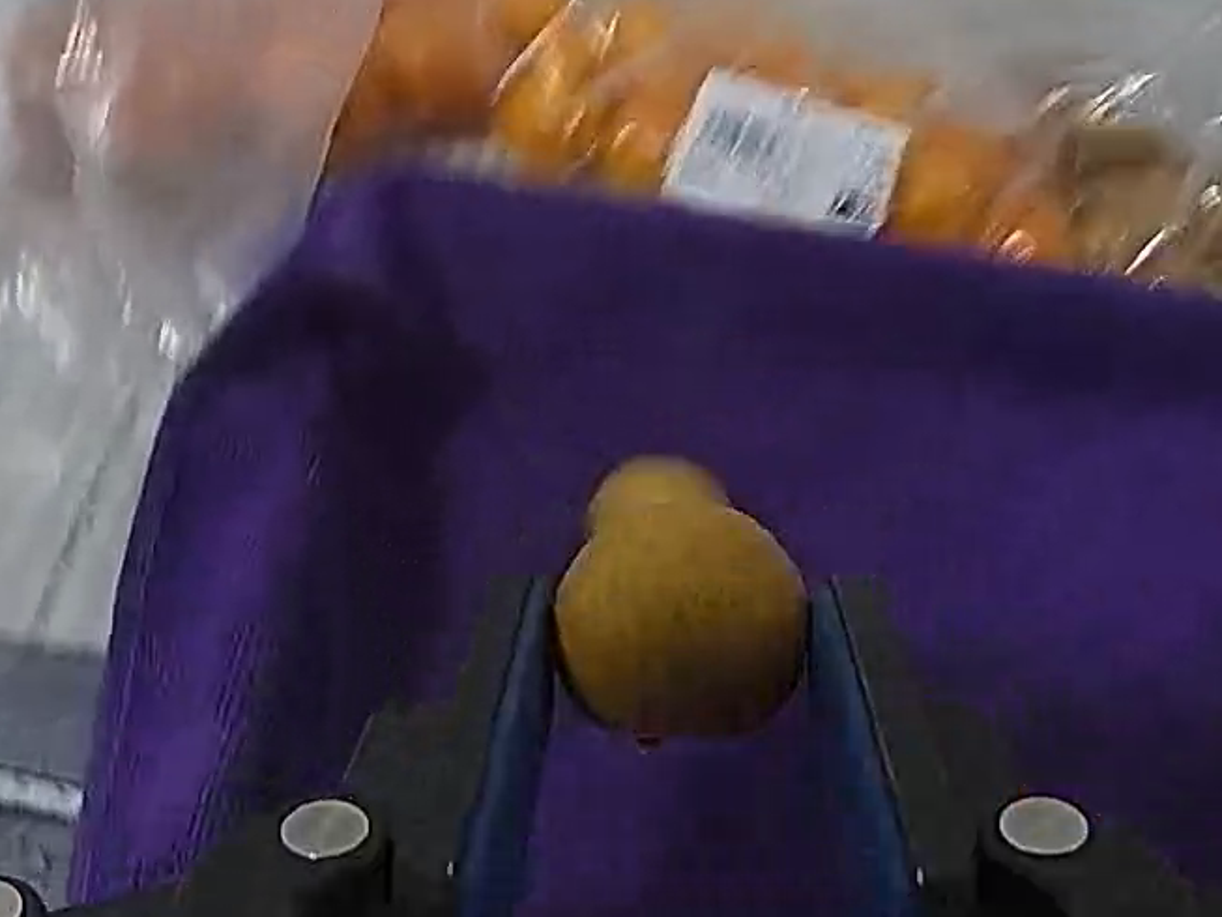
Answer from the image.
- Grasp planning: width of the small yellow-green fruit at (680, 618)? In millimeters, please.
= 25
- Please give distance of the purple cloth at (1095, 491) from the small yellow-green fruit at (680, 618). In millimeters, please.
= 174
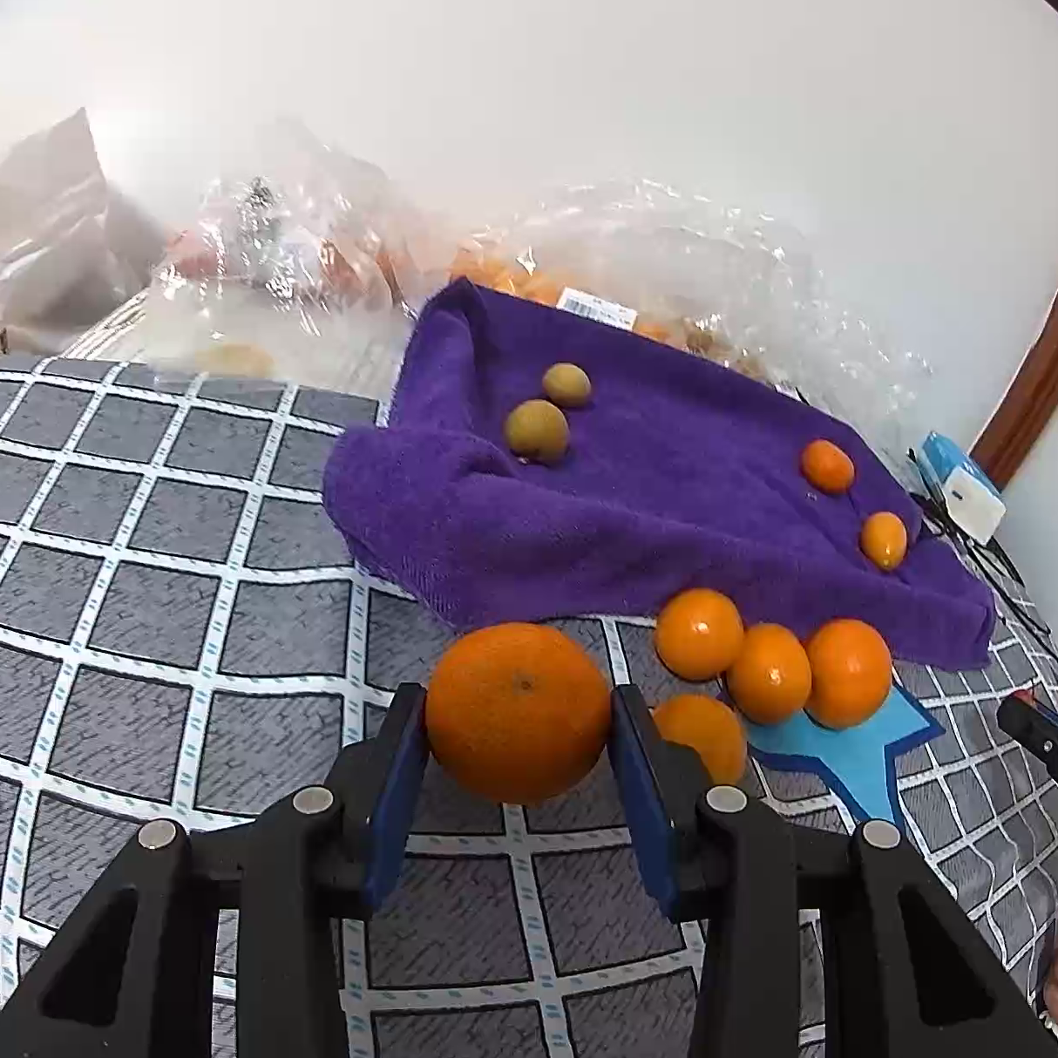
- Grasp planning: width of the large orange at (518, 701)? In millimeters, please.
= 38
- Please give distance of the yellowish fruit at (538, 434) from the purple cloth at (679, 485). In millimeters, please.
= 84
